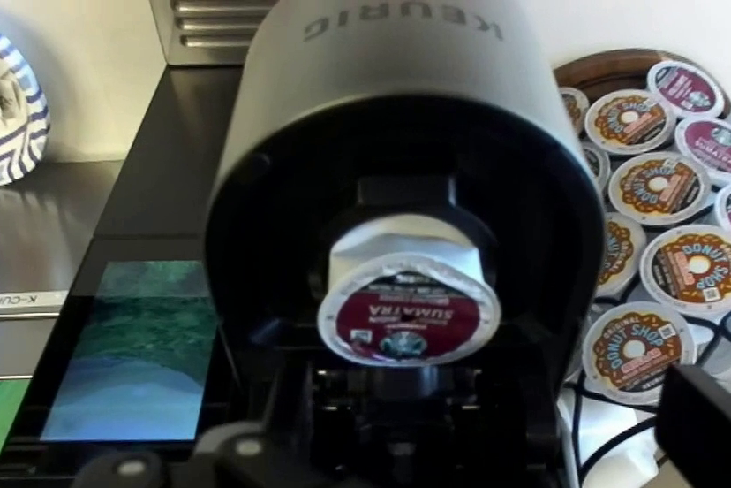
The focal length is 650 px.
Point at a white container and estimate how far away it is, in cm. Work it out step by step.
Location: (637, 339)
Opposite edges: (598, 392), (672, 310)
Size in the image = √((672 - 598)² + (392 - 310)²) = 110 px
Real size ≈ 5.2 cm
Depth = focal length × real size / size in the image = 650 × 5.2 / 110 = 30.7 cm
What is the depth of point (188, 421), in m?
0.24
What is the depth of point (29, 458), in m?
0.23
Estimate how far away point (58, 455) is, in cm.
23.0
